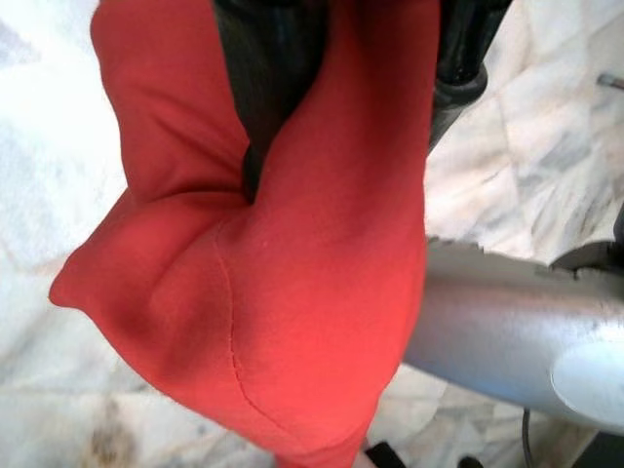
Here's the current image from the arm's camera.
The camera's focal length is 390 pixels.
How much distance separates the camera from point column 36, row 341?
[A] 1.527m
[B] 0.726m
B
Let me know the depth of point column 221, row 401.
[A] 0.069m
[B] 0.037m
A
Estimate how far from the lens point column 27, row 353 is.
[A] 0.732m
[B] 1.268m
A
From this vantage point, how far off is point column 155, row 293?
[A] 0.011m
[B] 0.022m
[C] 0.080m
[D] 0.042m
C
